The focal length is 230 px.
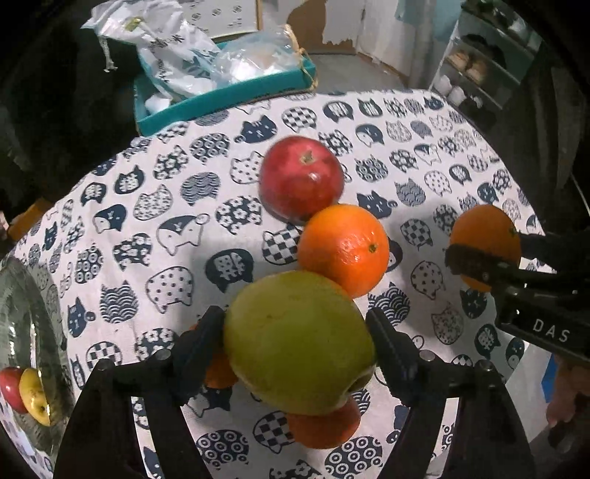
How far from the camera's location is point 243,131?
218 mm

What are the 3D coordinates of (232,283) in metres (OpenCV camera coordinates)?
(-0.047, 0.027, 0.170)

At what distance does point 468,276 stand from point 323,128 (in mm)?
213

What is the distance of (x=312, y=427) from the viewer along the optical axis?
9.7cm

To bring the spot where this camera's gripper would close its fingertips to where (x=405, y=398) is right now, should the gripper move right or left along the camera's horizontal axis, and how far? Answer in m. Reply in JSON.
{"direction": "right", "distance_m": 0.039}

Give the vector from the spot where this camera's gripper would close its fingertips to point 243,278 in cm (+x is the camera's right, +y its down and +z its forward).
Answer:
(-3.9, -1.1, 4.3)

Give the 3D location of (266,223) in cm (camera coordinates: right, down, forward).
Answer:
(-2.3, -2.1, 19.3)

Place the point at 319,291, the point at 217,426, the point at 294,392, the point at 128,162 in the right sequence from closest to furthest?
the point at 294,392 → the point at 319,291 → the point at 217,426 → the point at 128,162

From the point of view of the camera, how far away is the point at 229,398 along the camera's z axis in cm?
13.2

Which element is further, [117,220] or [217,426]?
[117,220]

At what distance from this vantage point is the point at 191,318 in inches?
6.03

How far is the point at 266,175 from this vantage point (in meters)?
0.16

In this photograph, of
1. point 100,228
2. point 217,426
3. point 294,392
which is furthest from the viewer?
point 100,228

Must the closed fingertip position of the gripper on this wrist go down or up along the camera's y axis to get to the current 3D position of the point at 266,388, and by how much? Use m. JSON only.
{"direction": "down", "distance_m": 0.021}

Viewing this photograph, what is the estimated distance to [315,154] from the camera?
0.16m

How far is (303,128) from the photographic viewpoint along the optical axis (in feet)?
0.76

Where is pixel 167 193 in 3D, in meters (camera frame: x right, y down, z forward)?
(-0.122, -0.053, 0.190)

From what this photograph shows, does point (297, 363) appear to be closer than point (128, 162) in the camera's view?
Yes

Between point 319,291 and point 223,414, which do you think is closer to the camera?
point 319,291

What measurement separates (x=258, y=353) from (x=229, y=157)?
0.19m

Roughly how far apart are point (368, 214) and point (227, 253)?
4.43 inches

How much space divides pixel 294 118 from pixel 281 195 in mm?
133

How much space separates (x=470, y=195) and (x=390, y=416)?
270 mm

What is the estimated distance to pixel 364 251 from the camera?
13.3 cm

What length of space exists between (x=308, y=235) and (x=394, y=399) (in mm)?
139

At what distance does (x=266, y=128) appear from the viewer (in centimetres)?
22.3

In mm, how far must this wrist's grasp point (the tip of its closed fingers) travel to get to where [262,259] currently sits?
62
